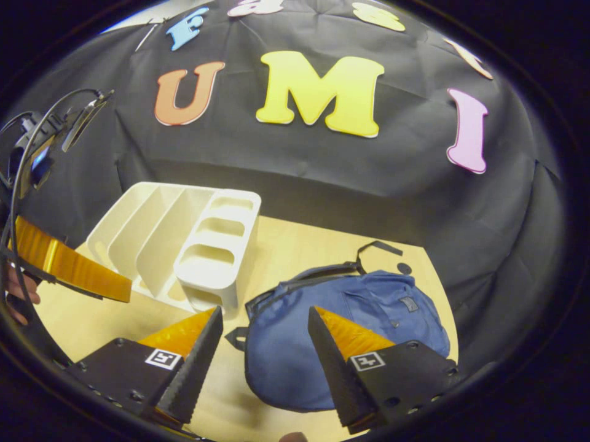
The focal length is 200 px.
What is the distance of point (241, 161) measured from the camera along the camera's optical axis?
65.9cm

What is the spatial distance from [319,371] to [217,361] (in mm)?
182

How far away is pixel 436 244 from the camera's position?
656 millimetres

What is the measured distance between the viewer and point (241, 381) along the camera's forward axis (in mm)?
231

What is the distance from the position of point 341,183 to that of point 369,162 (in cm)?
12.0

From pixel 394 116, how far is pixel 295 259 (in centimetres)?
57.1

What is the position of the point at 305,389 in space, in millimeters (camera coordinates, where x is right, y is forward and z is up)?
(31, 202, -284)

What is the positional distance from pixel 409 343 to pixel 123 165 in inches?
46.20

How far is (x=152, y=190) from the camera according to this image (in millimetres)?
434

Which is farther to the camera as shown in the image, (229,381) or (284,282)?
(284,282)

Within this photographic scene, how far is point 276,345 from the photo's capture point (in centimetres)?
26.8

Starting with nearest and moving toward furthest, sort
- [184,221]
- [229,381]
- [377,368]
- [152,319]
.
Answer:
[377,368] < [229,381] < [152,319] < [184,221]

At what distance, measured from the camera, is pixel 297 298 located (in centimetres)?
36.6

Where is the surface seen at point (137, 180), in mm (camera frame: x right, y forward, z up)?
(-738, 739, 251)

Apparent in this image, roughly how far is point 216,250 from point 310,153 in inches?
17.74

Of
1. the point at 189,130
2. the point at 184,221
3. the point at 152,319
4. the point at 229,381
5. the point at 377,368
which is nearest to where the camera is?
the point at 377,368

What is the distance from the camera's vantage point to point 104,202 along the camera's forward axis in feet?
1.98

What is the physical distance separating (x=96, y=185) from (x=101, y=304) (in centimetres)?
63.6

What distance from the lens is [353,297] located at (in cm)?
39.7

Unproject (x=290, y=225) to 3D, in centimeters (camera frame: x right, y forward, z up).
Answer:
(-1.5, 70.8, -1.7)

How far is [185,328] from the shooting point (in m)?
0.09

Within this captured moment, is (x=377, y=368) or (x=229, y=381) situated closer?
(x=377, y=368)
